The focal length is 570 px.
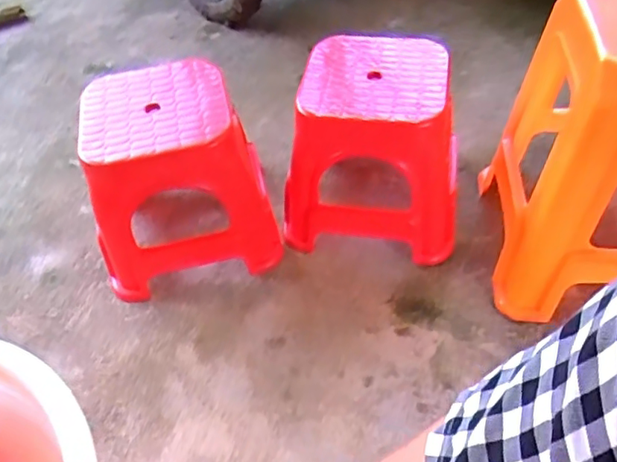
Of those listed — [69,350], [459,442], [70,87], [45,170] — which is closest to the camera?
[459,442]

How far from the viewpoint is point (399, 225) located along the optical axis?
107.2 cm

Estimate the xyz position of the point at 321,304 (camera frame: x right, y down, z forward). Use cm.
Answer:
(2.4, 13.6, 105.6)

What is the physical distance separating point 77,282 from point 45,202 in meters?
0.261

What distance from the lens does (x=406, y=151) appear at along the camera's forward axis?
963 millimetres

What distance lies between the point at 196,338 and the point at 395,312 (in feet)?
1.210

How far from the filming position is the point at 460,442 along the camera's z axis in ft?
0.938

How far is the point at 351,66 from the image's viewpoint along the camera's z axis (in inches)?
41.96

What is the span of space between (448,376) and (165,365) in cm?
50.0

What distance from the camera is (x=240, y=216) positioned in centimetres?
104.0

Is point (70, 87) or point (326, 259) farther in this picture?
point (70, 87)

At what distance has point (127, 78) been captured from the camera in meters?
1.032

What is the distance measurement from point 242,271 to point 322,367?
9.97 inches

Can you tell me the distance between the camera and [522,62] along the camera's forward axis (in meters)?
1.648

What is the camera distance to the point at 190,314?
1075 millimetres

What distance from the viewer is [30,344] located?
1087 millimetres

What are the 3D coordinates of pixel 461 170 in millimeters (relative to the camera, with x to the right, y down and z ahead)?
(346, -137, 1289)

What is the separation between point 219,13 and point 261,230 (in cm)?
80.8

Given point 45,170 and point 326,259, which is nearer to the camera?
point 326,259

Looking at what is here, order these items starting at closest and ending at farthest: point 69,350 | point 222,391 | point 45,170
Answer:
point 222,391 < point 69,350 < point 45,170

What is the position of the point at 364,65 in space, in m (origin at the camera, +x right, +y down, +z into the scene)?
(0.104, -0.304, 1.051)

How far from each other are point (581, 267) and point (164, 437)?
28.91 inches

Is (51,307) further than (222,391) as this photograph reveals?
Yes
